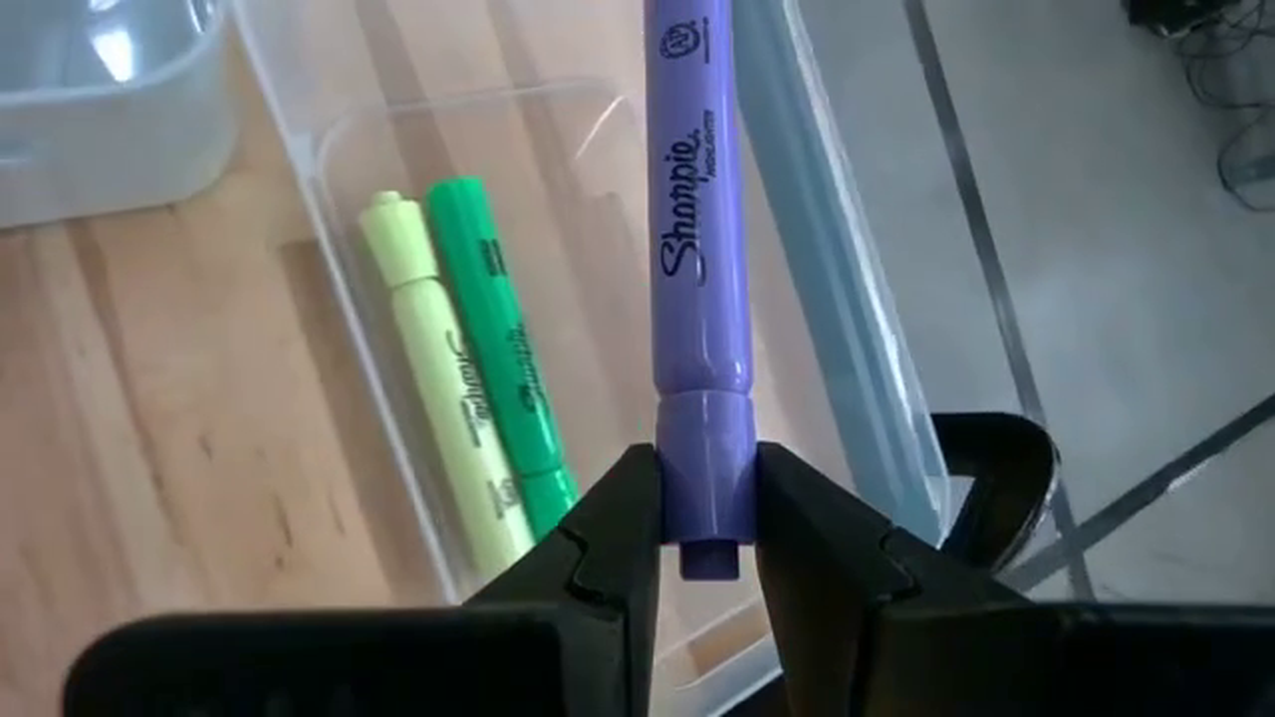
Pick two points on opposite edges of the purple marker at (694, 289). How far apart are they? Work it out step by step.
Physical span ≈ 1.6 cm
Edge pixels: (651, 292), (749, 287)
Apparent span = √((749 − 651)² + (292 − 287)²) = 98 px
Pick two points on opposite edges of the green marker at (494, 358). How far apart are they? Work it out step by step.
Physical span ≈ 1.8 cm
Edge pixels: (474, 365), (531, 348)
Apparent span = √((531 − 474)² + (365 − 348)²) = 59 px
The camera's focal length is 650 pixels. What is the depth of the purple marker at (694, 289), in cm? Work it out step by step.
Distance = focal length × physical span ÷ apparent span = 650 × 1.6 ÷ 98 = 10.6 cm
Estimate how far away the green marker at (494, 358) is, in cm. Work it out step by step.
Distance = focal length × physical span ÷ apparent span = 650 × 1.8 ÷ 59 = 19.8 cm
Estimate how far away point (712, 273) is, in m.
0.103
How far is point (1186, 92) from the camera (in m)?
1.938
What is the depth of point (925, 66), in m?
1.497
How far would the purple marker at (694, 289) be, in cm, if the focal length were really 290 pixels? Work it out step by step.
Distance = focal length × physical span ÷ apparent span = 290 × 1.6 ÷ 98 = 4.7 cm
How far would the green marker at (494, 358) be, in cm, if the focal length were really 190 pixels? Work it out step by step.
Distance = focal length × physical span ÷ apparent span = 190 × 1.8 ÷ 59 = 5.8 cm
